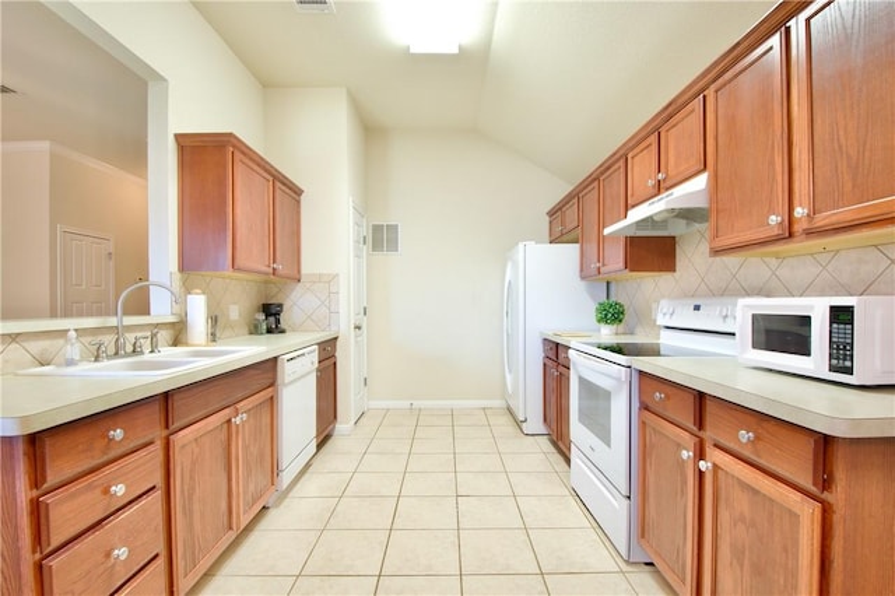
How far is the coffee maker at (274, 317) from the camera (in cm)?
301.0
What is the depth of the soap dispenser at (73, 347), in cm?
139.9
